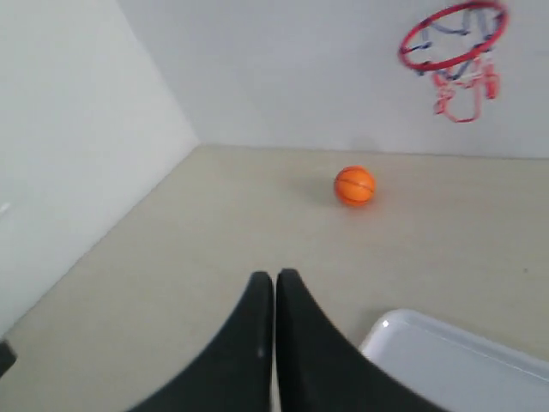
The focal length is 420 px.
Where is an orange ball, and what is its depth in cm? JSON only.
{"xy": [353, 184], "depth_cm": 63.3}
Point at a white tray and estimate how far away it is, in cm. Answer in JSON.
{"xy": [466, 372], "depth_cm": 40.7}
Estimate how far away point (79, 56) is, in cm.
82.6
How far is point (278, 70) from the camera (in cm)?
73.7
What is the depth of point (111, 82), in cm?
88.1
